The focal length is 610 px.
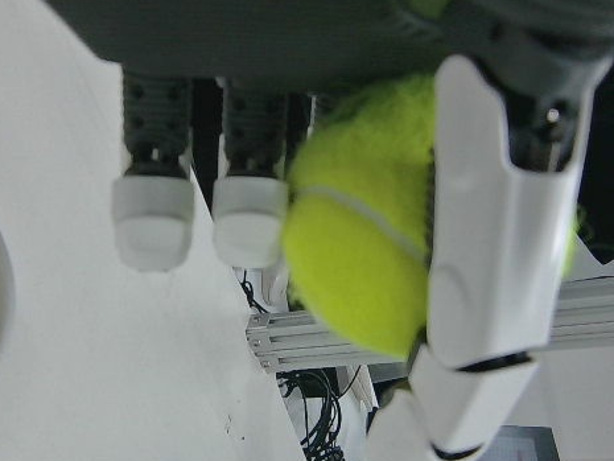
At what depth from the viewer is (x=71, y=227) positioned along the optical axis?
0.417 meters

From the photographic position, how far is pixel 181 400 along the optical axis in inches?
20.75

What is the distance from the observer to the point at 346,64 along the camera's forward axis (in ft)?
0.325

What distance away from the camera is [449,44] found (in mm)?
83

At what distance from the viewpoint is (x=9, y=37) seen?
385 millimetres

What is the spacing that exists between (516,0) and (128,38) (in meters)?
0.055

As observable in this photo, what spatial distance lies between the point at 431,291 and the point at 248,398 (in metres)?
0.603

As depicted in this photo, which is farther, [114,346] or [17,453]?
[114,346]

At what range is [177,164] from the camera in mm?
133

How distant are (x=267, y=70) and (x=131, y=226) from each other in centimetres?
4.8

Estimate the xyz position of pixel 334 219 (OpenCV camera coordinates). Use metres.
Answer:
(0.005, -0.002, 0.113)

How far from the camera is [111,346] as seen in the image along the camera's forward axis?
17.34 inches

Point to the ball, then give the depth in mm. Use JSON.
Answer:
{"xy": [365, 254], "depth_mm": 111}

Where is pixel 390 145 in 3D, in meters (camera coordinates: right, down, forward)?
(0.014, -0.014, 0.105)

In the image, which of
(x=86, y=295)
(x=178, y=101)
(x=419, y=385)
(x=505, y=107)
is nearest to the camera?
(x=505, y=107)

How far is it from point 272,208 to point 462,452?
0.059 m

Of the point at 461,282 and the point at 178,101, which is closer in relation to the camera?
the point at 461,282

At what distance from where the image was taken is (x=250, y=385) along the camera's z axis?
0.675m
